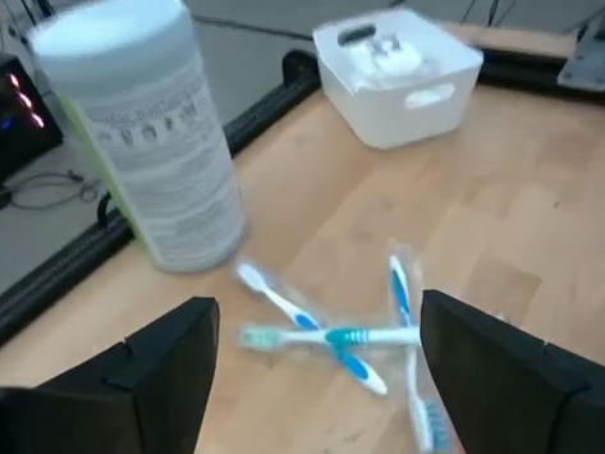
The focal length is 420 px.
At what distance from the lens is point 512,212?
15.74 inches

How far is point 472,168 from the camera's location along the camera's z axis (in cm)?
45.0

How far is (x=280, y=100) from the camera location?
57.0cm

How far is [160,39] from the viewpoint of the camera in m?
0.253

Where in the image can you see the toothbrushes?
(343, 338)

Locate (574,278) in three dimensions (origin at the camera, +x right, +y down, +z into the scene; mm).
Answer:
(219, 41, 344)

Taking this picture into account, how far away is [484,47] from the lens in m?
0.596

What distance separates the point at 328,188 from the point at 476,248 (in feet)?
0.525

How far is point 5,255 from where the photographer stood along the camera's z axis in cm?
169.2

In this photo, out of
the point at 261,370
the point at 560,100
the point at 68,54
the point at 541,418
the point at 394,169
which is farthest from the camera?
the point at 560,100

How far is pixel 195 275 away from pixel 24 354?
0.158 m

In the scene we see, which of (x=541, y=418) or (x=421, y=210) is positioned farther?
(x=421, y=210)

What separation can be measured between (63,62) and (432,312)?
0.256 meters

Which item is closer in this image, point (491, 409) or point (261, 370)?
point (491, 409)

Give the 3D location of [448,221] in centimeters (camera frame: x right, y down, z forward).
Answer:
(13.7, -0.5, 40.0)

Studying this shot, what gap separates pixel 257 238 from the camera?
411 mm

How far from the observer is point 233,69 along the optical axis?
2645 mm

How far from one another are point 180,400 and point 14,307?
1.216 ft
